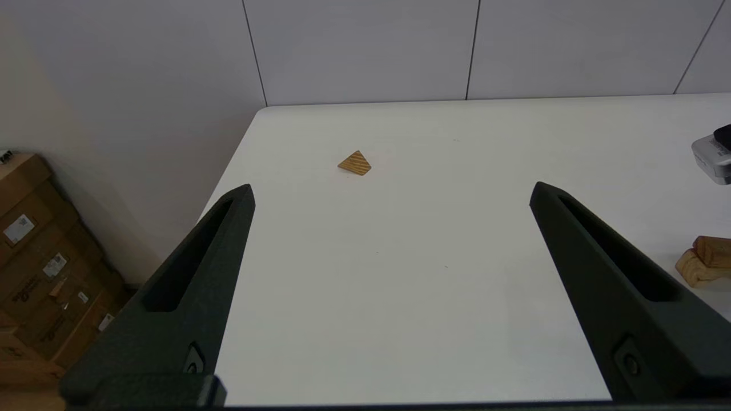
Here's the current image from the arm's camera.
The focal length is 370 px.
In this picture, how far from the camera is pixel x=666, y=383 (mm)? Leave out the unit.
68
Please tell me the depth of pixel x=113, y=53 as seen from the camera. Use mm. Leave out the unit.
684
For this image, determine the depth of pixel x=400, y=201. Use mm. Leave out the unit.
502
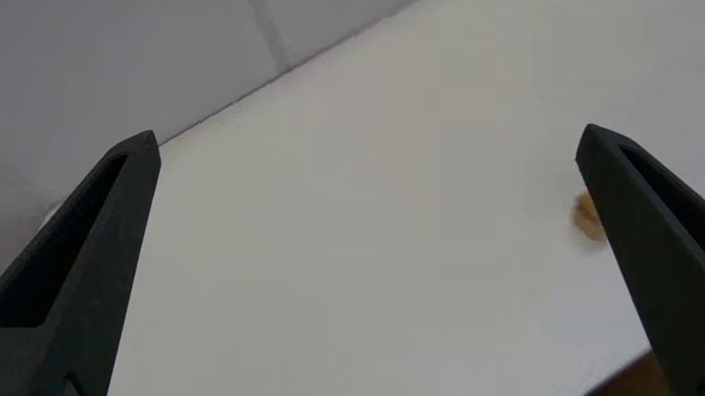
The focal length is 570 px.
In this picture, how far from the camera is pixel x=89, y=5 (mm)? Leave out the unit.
627
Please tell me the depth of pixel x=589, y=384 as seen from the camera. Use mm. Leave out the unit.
521
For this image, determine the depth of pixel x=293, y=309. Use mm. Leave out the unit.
624
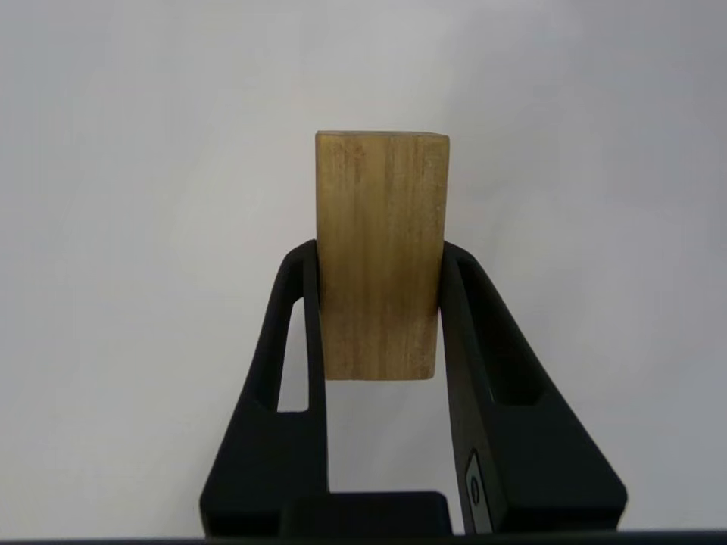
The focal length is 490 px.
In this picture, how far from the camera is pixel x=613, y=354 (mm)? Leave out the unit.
230
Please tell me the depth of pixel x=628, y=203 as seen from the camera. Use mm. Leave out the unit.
219
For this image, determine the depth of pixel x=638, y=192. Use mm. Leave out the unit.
219
